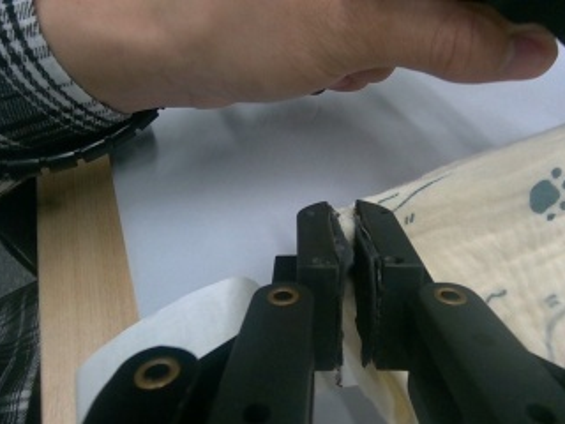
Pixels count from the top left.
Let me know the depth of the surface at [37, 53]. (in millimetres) Roughly 137 millimetres.
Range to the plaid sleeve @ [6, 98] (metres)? It's 0.143 metres away.
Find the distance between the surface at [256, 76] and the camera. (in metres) I'd say 0.126 metres.
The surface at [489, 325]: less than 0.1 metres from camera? yep
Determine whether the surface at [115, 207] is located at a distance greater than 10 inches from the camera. nope
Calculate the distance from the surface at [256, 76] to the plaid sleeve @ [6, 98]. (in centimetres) I get 9.2 centimetres.
